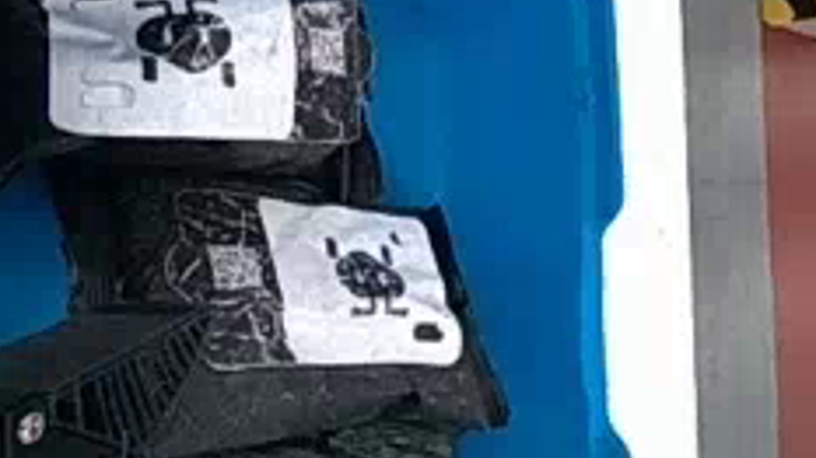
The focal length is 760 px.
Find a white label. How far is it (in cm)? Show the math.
Pixel: (169, 43)
Edges: (52, 45), (294, 50)
Size in pixels = √((294 − 52)² + (50 − 45)²) = 242 px
Actual size ≈ 6.3 cm
Distance from the camera = focal length × actual size / size in pixels = 760 × 6.3 / 242 = 19.8 cm
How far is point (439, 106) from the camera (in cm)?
31.5
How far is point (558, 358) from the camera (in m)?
0.282
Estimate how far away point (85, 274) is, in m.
0.196
